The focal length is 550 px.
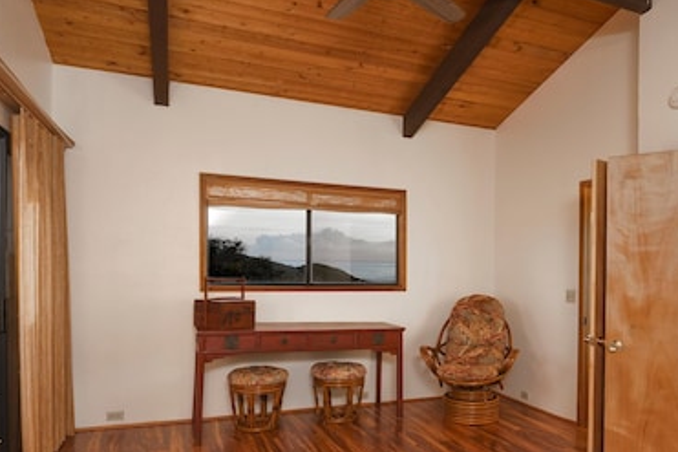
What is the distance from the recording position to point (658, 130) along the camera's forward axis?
330cm

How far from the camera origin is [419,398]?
523 centimetres

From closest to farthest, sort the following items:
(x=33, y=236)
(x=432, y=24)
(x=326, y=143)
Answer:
1. (x=33, y=236)
2. (x=432, y=24)
3. (x=326, y=143)

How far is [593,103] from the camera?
4.30 meters

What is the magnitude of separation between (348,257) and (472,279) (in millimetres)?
1318

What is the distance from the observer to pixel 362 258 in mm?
5304

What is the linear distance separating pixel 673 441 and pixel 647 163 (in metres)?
1.60

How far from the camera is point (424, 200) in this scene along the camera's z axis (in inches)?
214

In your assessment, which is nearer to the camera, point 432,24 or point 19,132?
point 19,132

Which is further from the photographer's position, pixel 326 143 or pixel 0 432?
pixel 326 143

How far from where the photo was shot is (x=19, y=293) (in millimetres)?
3378

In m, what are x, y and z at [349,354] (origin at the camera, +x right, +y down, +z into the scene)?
(0.12, 1.20, 5.12)

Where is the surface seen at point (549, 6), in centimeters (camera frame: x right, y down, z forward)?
(159, -165, 410)

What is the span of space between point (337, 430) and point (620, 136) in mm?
3169

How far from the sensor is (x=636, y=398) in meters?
2.97

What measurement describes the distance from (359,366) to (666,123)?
295cm

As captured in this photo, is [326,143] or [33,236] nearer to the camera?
[33,236]

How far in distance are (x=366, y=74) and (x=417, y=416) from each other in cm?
298

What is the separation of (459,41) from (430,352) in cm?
260

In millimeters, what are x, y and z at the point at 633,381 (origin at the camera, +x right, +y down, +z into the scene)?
(1743, 921, 2997)

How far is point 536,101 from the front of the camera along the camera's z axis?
5.03 meters

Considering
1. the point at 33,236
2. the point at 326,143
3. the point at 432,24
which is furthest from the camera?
the point at 326,143

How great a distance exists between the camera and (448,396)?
463 cm
